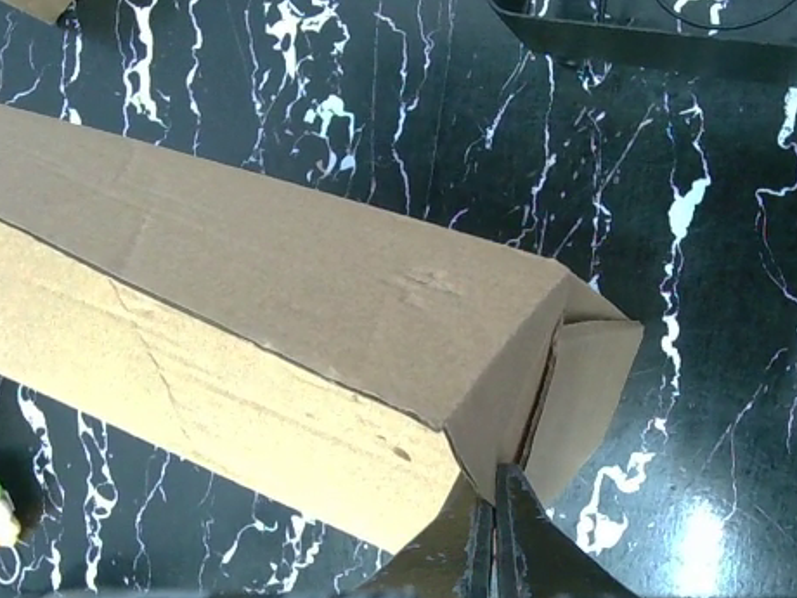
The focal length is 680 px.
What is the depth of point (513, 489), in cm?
12.3
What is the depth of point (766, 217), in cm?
29.2
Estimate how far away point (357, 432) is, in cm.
14.4
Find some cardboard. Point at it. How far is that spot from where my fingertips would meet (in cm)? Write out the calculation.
Where the fingertips would meet: at (492, 477), depth ≈ 14.9 cm
Cardboard: at (345, 356), depth ≈ 12.8 cm
Forward = object depth - fingertip depth = 12.8 - 14.9 = -2.1 cm
Right of the fingertips ≈ -2.7 cm
Down from the fingertips ≈ -2.5 cm
Total distance = √(forward² + right² + down²) = √((-2.1)² + (-2.7)² + (-2.5)²) = 4.2 cm
